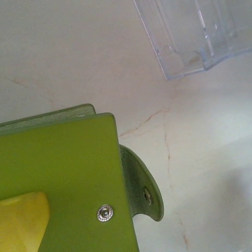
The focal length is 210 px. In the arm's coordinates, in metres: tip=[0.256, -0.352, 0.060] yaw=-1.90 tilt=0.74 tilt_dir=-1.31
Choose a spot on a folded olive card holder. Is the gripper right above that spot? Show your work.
Folded olive card holder: pixel (57, 168)
Going straight down, the gripper lands at: (133, 192)
Gap right in the picture ~ -0.035 m
Gap up in the picture ~ 0.018 m
Picture right, in the arm's axes = (cos(yaw), sin(yaw)) = (cos(-1.90), sin(-1.90)) = (-0.323, -0.946)
Picture up, in the arm's axes = (-sin(yaw), cos(yaw)) = (0.946, -0.323)
Move = gap right * picture right + gap up * picture up = -0.035 * (-0.323, -0.946) + 0.018 * (0.946, -0.323) = (0.028, 0.027) m
Goal = tip + move = (0.256, -0.352) + (0.028, 0.027) = (0.284, -0.325) m
Distance to move = sqrt(0.028**2 + 0.027**2) = 0.039 m
Lined up (within 0.02 m)? 0.039 >= 0.02, so no
